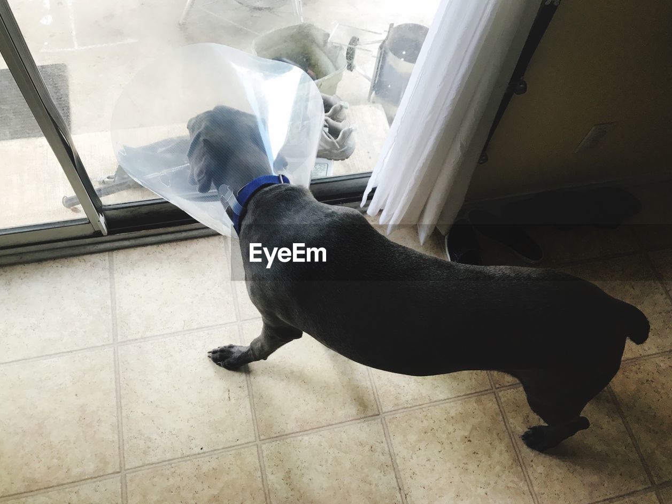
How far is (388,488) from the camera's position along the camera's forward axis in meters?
1.38

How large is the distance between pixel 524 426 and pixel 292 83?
1.11 metres

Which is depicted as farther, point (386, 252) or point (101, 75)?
point (101, 75)

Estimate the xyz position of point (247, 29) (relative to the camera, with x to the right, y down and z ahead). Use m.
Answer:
(-0.27, -0.67, 1.59)

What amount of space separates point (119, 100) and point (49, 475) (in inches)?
37.4

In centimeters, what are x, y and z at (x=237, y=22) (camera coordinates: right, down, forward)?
(-29, -68, 157)

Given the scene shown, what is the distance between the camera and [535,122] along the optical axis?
5.05ft

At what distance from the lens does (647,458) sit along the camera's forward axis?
4.76 feet

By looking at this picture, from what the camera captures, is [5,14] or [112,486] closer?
[5,14]

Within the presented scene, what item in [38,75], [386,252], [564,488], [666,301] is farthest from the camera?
[666,301]

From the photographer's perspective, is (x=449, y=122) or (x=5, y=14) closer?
(x=5, y=14)

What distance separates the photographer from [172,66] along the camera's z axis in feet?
3.83

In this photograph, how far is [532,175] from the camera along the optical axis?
181 cm

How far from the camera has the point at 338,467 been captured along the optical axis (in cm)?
139

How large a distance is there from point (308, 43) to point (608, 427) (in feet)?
4.74

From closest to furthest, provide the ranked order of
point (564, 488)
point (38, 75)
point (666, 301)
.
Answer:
point (38, 75), point (564, 488), point (666, 301)

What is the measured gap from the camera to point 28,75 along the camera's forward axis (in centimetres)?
115

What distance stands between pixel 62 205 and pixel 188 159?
0.74 metres

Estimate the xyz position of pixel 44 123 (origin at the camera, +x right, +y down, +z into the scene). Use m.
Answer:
(-0.70, -0.31, 1.26)

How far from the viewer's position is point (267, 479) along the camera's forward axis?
1.36 m

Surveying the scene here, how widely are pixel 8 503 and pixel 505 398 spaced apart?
1.33 m

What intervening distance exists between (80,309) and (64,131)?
0.53 metres

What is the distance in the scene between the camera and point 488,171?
5.67 ft
